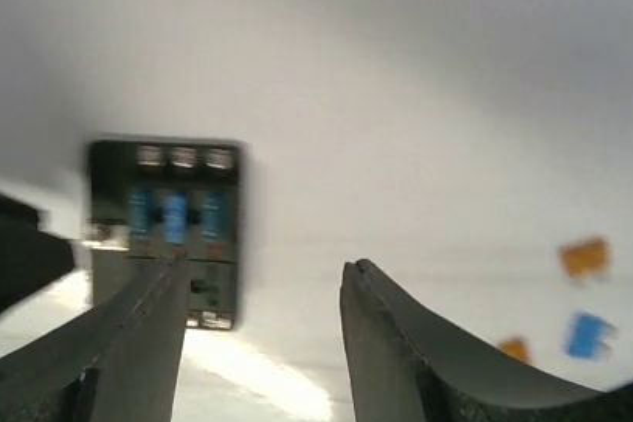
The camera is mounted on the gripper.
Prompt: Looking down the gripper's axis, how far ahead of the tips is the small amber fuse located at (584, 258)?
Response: 0.068 meters.

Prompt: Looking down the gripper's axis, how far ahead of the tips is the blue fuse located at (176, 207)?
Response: 0.086 meters.

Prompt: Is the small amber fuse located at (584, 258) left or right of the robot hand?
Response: Right.

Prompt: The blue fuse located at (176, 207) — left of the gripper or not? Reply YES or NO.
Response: YES.

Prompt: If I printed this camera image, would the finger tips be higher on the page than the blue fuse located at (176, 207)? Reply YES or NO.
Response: NO.

